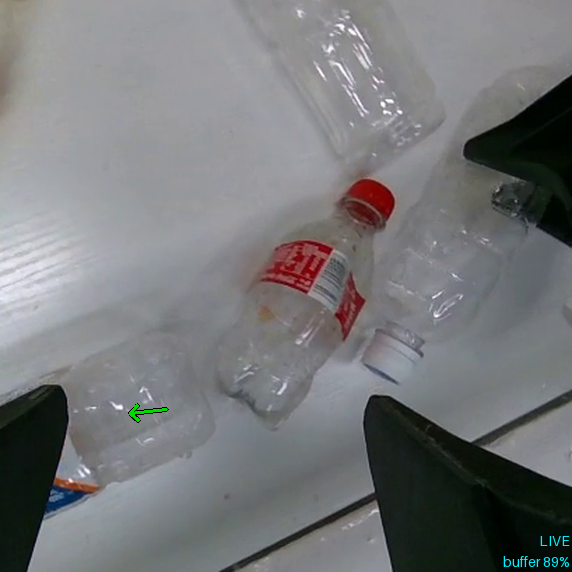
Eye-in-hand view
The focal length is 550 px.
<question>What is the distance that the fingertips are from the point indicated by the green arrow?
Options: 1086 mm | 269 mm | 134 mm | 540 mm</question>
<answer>134 mm</answer>
